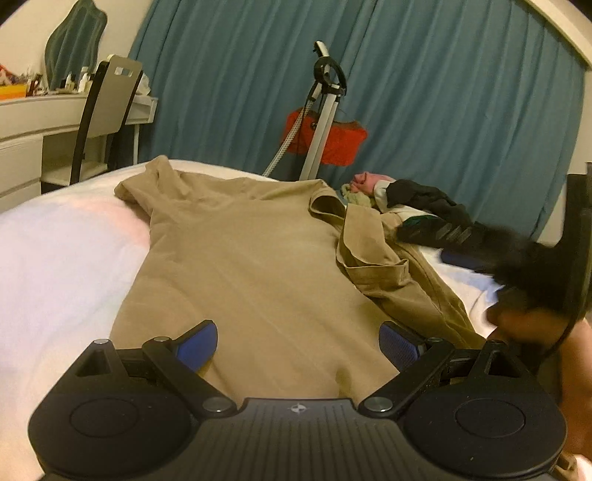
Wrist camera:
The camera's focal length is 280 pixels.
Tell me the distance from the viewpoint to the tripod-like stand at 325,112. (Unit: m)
around 0.93m
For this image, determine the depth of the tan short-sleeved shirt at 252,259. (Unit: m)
around 0.27m
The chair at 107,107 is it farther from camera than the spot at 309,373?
yes
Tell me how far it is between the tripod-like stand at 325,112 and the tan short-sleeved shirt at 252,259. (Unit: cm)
around 86cm
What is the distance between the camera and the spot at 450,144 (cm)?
around 139cm
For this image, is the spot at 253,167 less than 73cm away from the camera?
no
